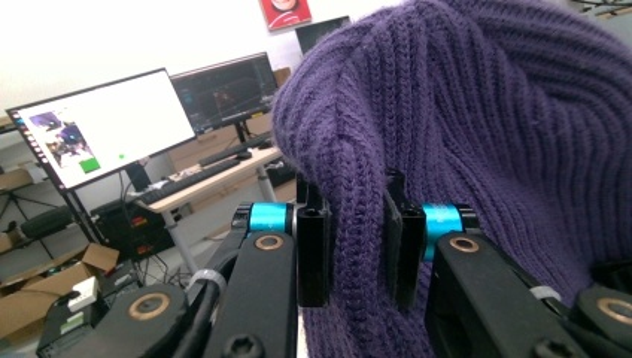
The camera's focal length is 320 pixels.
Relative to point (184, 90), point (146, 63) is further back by 0.9 meters.
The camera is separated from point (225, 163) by 1.5 meters.
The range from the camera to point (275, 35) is 3.1 meters.
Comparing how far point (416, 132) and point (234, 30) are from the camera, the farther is point (234, 30).
